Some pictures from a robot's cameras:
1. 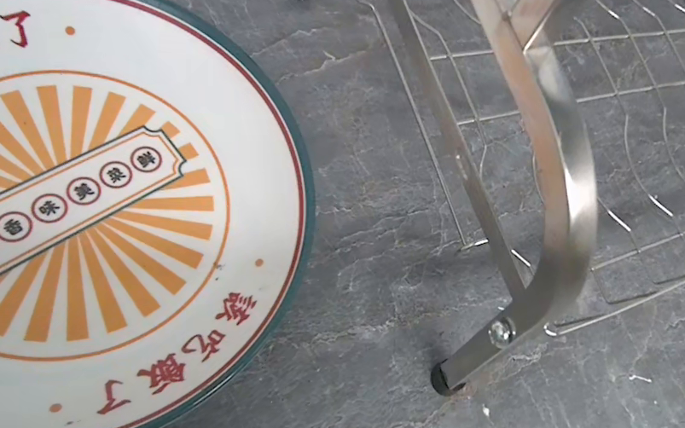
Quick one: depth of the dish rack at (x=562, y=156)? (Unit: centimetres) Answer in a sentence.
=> The dish rack at (x=562, y=156) has a depth from the camera of 15.7 cm.
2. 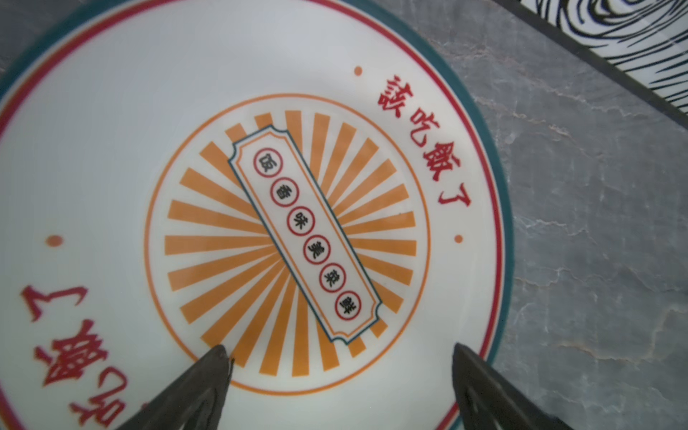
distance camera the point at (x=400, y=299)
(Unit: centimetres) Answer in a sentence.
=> From the look of it, the point at (x=400, y=299) is 11.8 cm from the camera.
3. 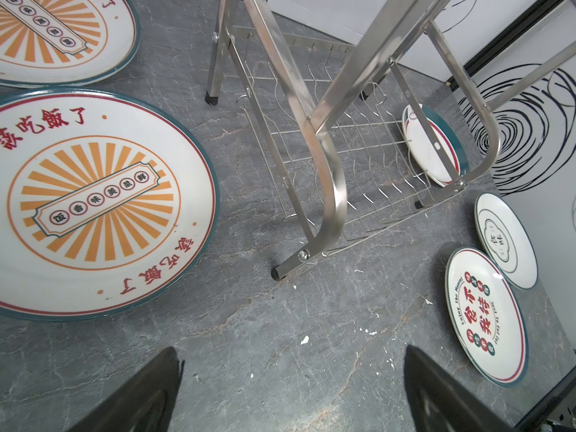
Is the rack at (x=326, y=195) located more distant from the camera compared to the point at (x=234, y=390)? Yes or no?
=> no
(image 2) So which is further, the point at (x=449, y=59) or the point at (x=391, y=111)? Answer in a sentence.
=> Ranking the point at (x=449, y=59) and the point at (x=391, y=111) by depth, the farther comes out as the point at (x=449, y=59).
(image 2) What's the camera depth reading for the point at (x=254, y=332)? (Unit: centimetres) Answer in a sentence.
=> The distance between the lens and the point at (x=254, y=332) is 10.3 cm.
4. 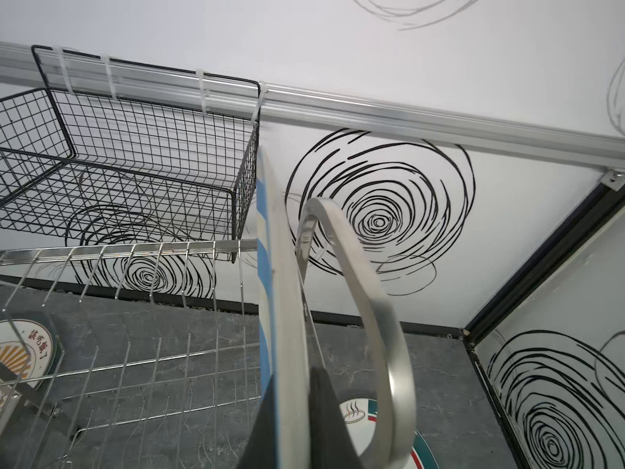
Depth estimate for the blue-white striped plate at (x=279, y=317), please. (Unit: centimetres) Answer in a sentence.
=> Seen from the camera, the blue-white striped plate at (x=279, y=317) lies at a depth of 8.1 cm.
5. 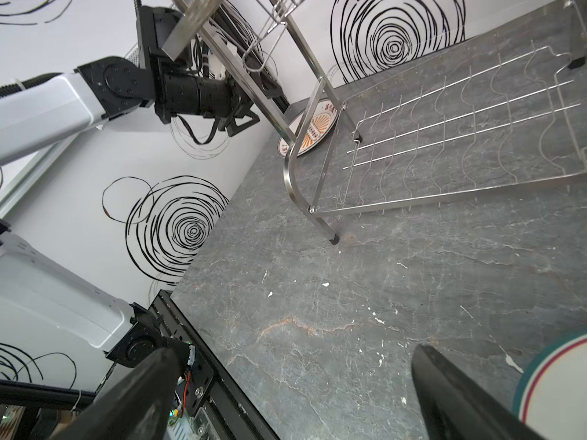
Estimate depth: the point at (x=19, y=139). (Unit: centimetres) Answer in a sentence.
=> The distance from the camera to the point at (x=19, y=139) is 27.2 cm.
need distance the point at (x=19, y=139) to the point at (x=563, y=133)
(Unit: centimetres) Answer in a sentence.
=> The distance of the point at (x=19, y=139) from the point at (x=563, y=133) is about 62.1 cm.
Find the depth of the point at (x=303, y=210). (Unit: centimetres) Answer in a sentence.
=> The point at (x=303, y=210) lies at roughly 37.0 cm from the camera.
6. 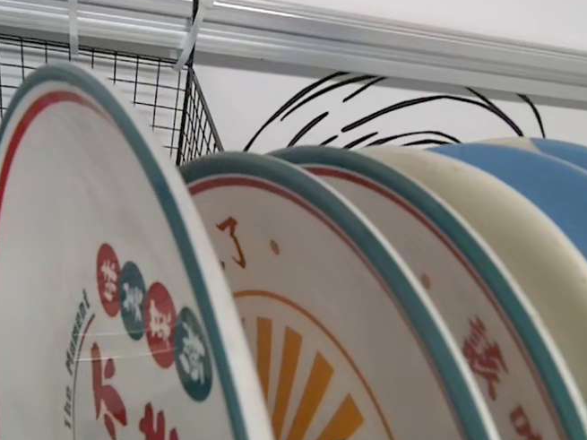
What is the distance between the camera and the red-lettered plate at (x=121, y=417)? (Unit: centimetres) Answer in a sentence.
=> The camera sees the red-lettered plate at (x=121, y=417) at a depth of 15.5 cm.
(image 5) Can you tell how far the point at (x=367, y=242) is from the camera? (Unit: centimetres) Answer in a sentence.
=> The estimated depth of the point at (x=367, y=242) from the camera is 37.8 cm.
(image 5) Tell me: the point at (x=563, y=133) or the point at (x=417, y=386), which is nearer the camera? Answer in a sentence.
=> Weighing the point at (x=563, y=133) against the point at (x=417, y=386) for camera distance, the nearer is the point at (x=417, y=386).
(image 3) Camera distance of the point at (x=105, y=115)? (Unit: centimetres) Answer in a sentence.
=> From the look of it, the point at (x=105, y=115) is 24.6 cm from the camera.
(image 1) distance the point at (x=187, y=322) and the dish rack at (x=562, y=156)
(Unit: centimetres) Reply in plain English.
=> Straight-line distance, the point at (x=187, y=322) to the dish rack at (x=562, y=156): 17.0 cm.
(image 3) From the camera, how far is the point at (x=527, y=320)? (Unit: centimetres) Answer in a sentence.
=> The camera sees the point at (x=527, y=320) at a depth of 46.2 cm.
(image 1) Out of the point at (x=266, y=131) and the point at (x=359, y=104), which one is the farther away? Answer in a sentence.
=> Of the point at (x=266, y=131) and the point at (x=359, y=104), the more remote from the camera is the point at (x=359, y=104).
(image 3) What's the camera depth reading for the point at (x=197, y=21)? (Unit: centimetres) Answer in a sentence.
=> The camera is separated from the point at (x=197, y=21) by 36.4 cm.
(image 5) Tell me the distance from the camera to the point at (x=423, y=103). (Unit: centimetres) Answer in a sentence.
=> From the look of it, the point at (x=423, y=103) is 46.0 cm from the camera.
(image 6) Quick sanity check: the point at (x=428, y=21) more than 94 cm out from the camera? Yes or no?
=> no
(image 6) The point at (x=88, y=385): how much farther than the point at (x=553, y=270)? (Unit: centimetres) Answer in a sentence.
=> The point at (x=88, y=385) is farther from the camera than the point at (x=553, y=270) by 4.2 cm.
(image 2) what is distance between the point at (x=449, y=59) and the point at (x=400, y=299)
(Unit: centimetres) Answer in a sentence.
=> The point at (x=449, y=59) and the point at (x=400, y=299) sit about 13.1 cm from each other.
